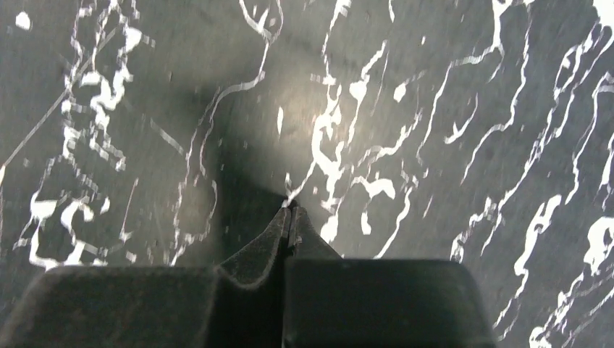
* **estimated depth of point (42,154) (millimeters):** 127
* **camera-to-point (213,258) distance (millimeters):** 152
* **depth at point (107,103) (millimeters):** 128
* **range to point (397,246) (millimeters):** 172
* **point (25,196) distance from lens (millimeters):** 130
